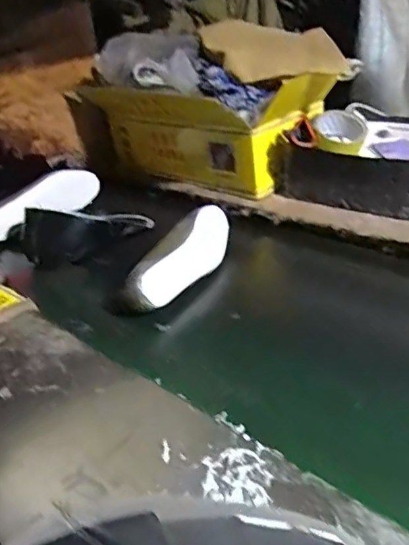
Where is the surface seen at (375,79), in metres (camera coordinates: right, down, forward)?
(0.498, -0.557, 1.576)

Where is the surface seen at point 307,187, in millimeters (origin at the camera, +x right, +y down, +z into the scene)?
(187, -152, 966)

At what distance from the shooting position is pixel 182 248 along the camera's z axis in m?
0.795

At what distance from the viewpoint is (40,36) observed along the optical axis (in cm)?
122.4

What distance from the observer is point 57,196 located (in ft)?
3.558

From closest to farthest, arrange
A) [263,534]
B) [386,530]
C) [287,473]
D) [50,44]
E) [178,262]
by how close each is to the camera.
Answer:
[263,534]
[386,530]
[287,473]
[178,262]
[50,44]

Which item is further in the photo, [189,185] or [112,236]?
[189,185]

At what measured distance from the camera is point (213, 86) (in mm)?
937

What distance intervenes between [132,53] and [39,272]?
0.477 meters

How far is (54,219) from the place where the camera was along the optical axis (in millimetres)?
897

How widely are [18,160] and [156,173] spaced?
0.298m

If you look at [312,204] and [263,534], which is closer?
[263,534]

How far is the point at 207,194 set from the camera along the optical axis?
3.504ft

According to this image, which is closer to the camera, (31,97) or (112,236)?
(112,236)

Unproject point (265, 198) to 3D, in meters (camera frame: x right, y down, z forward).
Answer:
(0.114, -0.137, 1.002)

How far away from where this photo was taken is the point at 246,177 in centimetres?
100.4

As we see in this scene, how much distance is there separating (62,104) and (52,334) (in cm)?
65.3

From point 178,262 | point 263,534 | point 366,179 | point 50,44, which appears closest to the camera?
point 263,534

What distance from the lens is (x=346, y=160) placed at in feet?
2.950

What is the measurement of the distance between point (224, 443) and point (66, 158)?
2.938ft

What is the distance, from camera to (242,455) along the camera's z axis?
0.487m

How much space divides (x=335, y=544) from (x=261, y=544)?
0.044 metres

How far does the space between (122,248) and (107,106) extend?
334 millimetres
